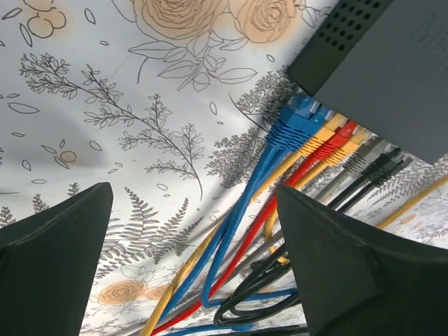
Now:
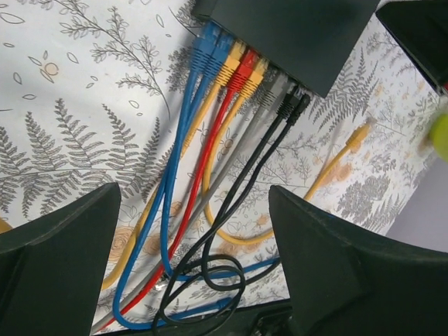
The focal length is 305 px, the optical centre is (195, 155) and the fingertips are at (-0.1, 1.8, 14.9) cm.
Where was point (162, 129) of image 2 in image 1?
[190, 208]
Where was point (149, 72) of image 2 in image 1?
[187, 158]
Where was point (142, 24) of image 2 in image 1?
[190, 112]
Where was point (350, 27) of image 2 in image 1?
out of view
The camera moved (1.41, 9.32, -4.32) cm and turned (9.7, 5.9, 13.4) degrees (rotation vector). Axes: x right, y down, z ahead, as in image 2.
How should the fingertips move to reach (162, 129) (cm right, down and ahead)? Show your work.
Match in image 1: (190, 208)
Lens distortion: small
Corrected for the turn = (190, 208) rotated by (-9.7, -5.9, -13.4) degrees = (177, 267)
Parallax in y = 267 - 129 = 138 px
Pixels from centre = 267 - 155 = 112 px
Depth = (focal length * move down - pixels from centre * move ahead) / parallax = (305 * 9.32 - 112 * (-4.32)) / 138 = (2842.6 - (-483.84)) / 138 = 3326.44 / 138 = 24.1 cm
Right of the camera = (x - centre x) * depth / focal length = (162 - 195) * 24.1 / 305 = -2.6 cm
Down from the camera = (y - centre y) * depth / focal length = (129 - 155) * 24.1 / 305 = -2.1 cm
From the fingertips = (right, down, depth) - fingertips = (-2.6, -2.1, 24.1) - (-0.1, 1.8, 14.9) = (-2.5, -3.9, 9.2) cm
Between the fingers? no
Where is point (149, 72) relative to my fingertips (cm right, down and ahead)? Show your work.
Match in image 1: (187, 158)
Lens distortion: small
Corrected for the turn = (187, 158) rotated by (-9.7, -5.9, -13.4) degrees = (162, 216)
Parallax in y = 216 - 72 = 144 px
Pixels from centre = 216 - 155 = 61 px
Depth = (focal length * move down - pixels from centre * move ahead) / parallax = (305 * 9.32 - 61 * (-4.32)) / 144 = (2842.6 - (-263.52)) / 144 = 3106.12 / 144 = 21.6 cm
Right of the camera = (x - centre x) * depth / focal length = (149 - 195) * 21.6 / 305 = -3.3 cm
Down from the camera = (y - centre y) * depth / focal length = (72 - 155) * 21.6 / 305 = -5.9 cm
From the fingertips = (right, down, depth) - fingertips = (-3.3, -5.9, 21.6) - (-0.1, 1.8, 14.9) = (-3.2, -7.7, 6.7) cm
Between the fingers? no
